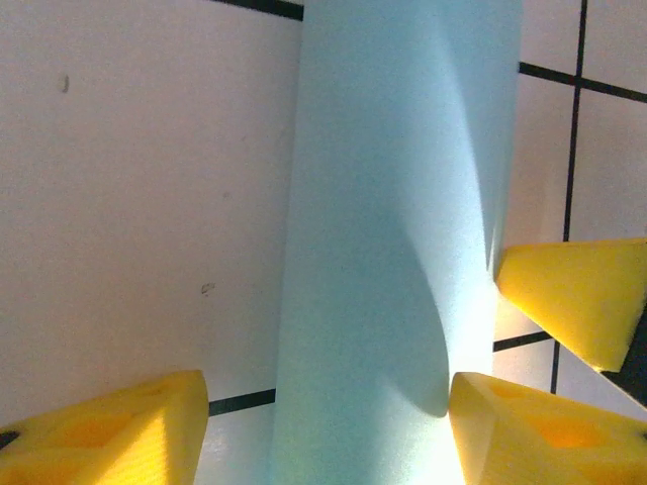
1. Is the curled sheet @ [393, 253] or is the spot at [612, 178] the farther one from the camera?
spot at [612, 178]
